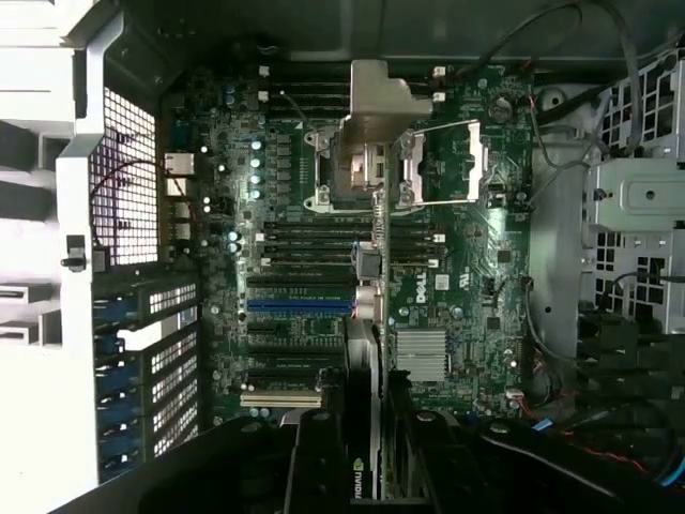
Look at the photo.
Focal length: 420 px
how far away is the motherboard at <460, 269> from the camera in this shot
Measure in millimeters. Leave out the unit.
362
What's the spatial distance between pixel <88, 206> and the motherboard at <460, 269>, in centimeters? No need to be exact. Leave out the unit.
28
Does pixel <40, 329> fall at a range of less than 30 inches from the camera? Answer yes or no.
Yes
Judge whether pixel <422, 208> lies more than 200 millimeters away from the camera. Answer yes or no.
Yes
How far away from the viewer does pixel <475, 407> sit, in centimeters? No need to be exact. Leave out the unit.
37
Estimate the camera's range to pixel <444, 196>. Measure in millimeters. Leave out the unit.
359
